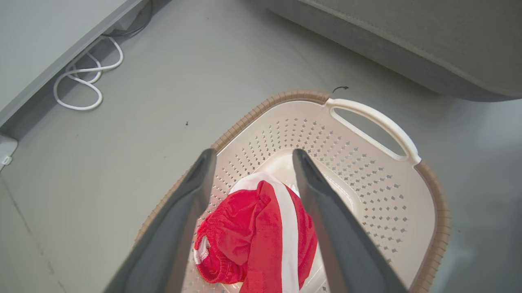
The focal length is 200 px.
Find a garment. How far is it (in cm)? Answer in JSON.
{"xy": [256, 240], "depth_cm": 25.7}
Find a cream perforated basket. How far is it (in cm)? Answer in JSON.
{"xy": [385, 184], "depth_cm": 25.0}
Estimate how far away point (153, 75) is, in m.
0.47
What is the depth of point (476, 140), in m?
0.36
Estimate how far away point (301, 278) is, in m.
0.27
